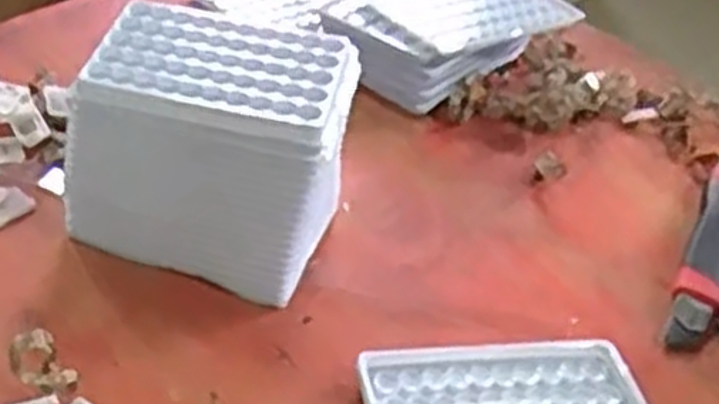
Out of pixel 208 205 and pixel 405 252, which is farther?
pixel 405 252

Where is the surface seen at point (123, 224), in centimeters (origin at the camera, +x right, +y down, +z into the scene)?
(-12.3, 1.1, 52.9)

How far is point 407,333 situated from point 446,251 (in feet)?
0.247

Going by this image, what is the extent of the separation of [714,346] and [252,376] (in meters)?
0.249

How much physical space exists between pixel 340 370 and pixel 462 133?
23.1 centimetres

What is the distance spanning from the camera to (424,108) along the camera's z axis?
69.2 cm

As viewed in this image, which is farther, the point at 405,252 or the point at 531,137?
the point at 531,137

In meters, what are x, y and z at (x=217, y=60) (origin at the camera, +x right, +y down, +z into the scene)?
(-0.072, -0.072, 0.526)

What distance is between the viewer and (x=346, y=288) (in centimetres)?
55.5

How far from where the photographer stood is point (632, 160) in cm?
69.6

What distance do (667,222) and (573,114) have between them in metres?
0.104

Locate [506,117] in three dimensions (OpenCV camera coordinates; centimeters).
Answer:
(9.5, -5.5, 69.9)

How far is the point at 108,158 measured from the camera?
507mm

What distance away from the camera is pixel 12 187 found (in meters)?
0.563

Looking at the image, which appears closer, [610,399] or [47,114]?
[610,399]

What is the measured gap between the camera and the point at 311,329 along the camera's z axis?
0.529 meters

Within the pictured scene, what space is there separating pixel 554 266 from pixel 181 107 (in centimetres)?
23.4

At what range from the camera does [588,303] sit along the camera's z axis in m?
0.576

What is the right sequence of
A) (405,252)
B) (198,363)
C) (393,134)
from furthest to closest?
(393,134) > (405,252) > (198,363)

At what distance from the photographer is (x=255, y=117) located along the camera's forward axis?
0.491m

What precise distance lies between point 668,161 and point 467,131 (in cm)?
13.1

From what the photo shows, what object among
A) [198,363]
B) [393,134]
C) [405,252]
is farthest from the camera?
[393,134]

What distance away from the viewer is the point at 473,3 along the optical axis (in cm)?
73.2
